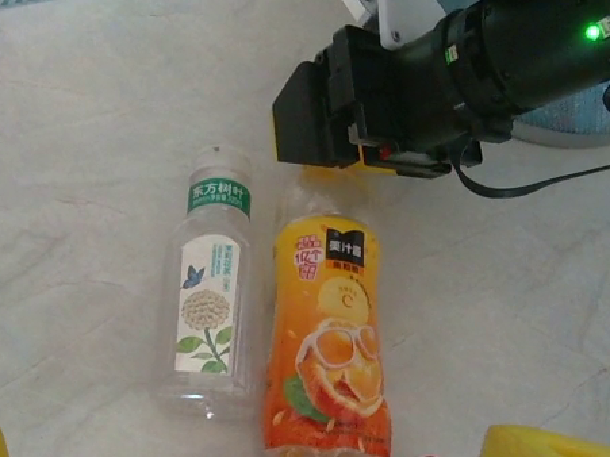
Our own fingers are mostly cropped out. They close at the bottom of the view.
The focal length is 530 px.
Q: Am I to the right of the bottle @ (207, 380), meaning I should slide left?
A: Yes
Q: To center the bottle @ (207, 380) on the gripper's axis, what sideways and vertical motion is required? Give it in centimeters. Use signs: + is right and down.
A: -1.6, 9.6
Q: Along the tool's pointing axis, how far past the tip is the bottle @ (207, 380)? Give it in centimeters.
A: 13.7
